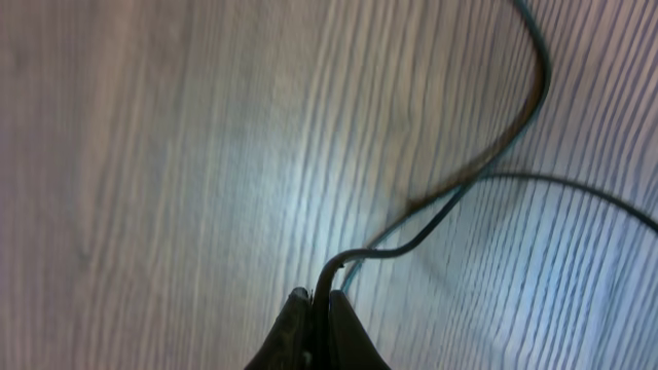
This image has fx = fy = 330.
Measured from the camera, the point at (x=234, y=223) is 24.0 cm away.
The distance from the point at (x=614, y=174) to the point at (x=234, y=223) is 24.6 cm.
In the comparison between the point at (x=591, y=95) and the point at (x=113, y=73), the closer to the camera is the point at (x=591, y=95).
